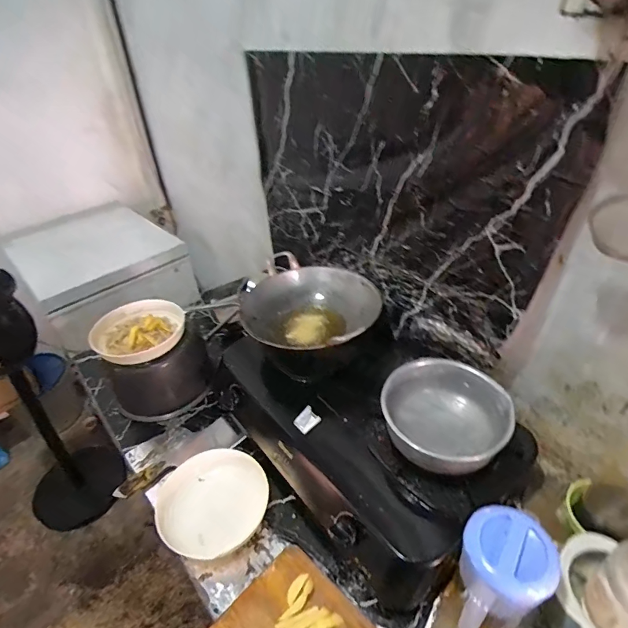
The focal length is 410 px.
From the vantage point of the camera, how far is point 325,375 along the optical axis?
0.790 meters

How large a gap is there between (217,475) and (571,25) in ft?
2.732

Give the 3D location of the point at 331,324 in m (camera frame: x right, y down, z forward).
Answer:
(0.038, 0.022, 0.891)

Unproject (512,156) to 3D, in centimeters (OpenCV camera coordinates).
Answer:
(27.8, -22.1, 57.5)

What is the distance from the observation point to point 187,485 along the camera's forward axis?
0.747m

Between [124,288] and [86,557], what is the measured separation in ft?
2.927

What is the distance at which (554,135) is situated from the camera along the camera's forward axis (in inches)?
20.65

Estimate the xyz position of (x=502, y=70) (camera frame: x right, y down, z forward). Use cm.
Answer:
(24.6, -31.8, 53.6)

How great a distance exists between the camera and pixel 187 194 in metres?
1.552

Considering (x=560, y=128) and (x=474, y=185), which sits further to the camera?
(x=474, y=185)

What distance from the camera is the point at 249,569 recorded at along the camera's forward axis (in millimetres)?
654

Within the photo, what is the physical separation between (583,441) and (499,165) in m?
0.482

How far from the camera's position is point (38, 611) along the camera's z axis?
1.207 m

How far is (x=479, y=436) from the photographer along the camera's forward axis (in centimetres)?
65.2

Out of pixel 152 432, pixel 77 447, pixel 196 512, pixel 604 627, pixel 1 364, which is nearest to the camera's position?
pixel 604 627

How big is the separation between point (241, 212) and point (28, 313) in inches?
29.10

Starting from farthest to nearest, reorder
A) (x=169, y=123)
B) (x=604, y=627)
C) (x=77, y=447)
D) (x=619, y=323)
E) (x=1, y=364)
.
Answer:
(x=77, y=447) → (x=169, y=123) → (x=1, y=364) → (x=619, y=323) → (x=604, y=627)

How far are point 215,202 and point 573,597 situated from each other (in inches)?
55.93

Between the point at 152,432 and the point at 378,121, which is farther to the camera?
the point at 152,432

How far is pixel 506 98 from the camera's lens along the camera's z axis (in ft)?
1.802

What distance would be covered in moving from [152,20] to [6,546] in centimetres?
172.1

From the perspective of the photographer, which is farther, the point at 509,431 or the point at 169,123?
the point at 169,123

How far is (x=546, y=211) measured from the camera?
566mm
